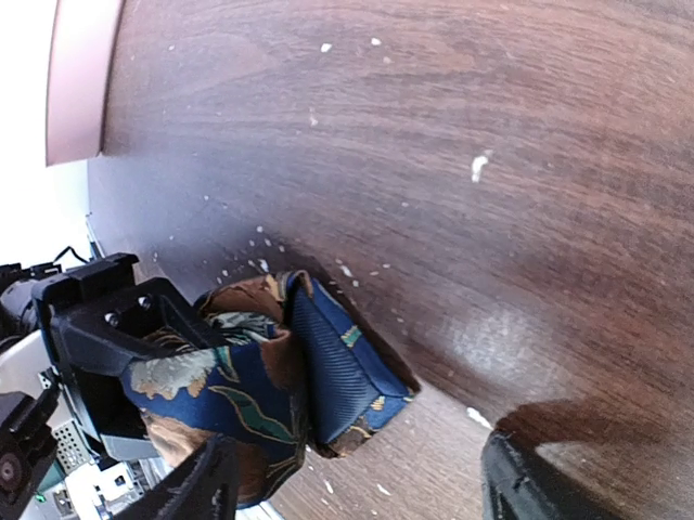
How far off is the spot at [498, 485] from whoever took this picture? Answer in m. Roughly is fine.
It's roughly 0.08 m from the lens.
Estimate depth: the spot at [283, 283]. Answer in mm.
I'd say 136 mm.
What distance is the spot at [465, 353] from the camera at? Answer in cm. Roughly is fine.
Approximately 9 cm.
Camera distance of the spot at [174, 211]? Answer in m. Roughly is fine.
The depth is 0.22 m.
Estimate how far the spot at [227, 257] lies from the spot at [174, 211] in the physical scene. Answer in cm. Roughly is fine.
About 8 cm, straight-line.
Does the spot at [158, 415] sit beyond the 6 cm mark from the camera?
yep
